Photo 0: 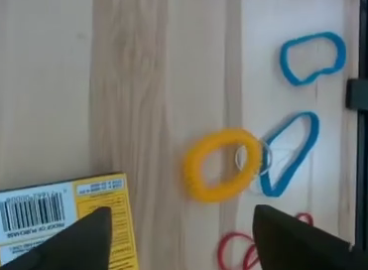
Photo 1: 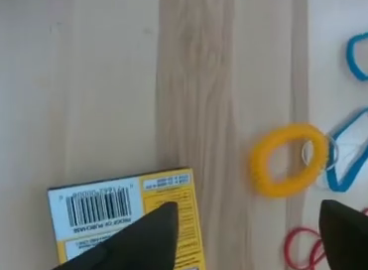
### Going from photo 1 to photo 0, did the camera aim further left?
No.

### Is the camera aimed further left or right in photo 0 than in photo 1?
Right.

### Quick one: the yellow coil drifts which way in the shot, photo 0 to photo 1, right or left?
Right.

